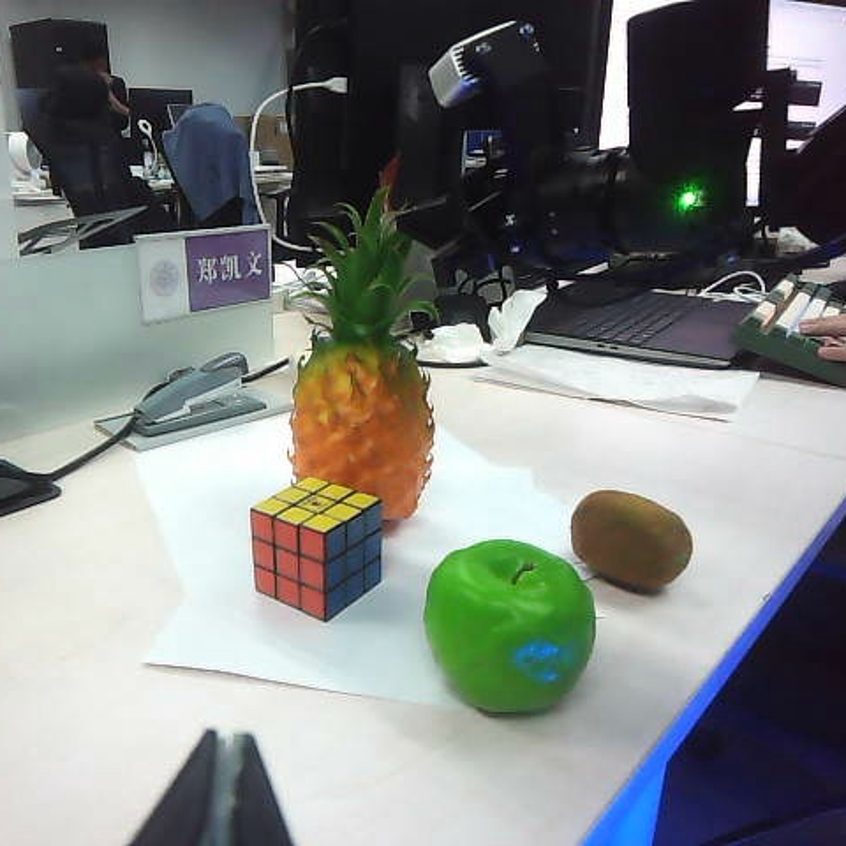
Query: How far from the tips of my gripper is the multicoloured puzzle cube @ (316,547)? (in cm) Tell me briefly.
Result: Close to 35.0 centimetres.
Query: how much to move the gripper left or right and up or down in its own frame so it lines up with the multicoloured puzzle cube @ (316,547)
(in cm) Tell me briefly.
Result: It's 1.2 centimetres right and 19.5 centimetres down.
